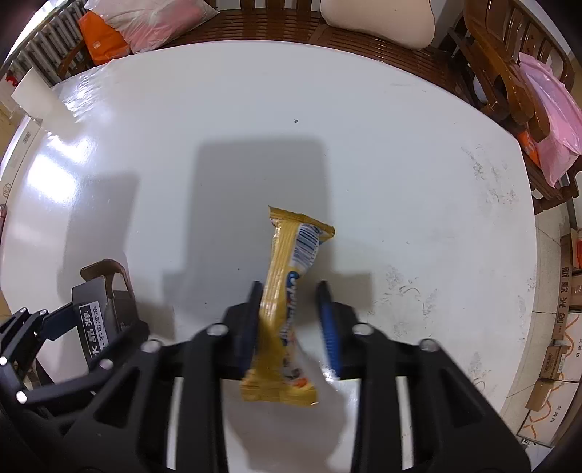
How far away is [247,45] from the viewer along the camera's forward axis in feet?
0.608

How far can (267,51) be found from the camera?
0.593 ft

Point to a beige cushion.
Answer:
(378, 22)

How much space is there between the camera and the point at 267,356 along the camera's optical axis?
0.296 ft

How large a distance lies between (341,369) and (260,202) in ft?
0.350

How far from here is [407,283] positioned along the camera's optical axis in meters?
0.128

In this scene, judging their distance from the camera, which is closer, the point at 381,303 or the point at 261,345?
the point at 261,345

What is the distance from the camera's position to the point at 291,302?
9.8 cm

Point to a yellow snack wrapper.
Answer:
(287, 298)

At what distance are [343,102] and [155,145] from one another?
16.2 cm

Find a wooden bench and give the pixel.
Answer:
(254,26)

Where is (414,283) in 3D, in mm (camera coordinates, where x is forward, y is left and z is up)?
(128, -80, -33)

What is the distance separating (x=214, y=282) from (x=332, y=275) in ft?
0.235

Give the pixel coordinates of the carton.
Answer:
[98, 320]

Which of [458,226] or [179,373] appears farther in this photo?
[458,226]

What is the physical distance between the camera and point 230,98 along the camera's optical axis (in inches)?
6.40

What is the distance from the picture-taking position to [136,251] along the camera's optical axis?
0.132 meters

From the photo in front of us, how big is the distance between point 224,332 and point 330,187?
0.107 m

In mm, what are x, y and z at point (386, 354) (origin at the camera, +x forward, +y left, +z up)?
(62, -32, -41)

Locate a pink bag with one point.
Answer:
(561,126)

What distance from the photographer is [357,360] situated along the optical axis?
0.067m

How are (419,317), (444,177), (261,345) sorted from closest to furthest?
(261,345), (419,317), (444,177)
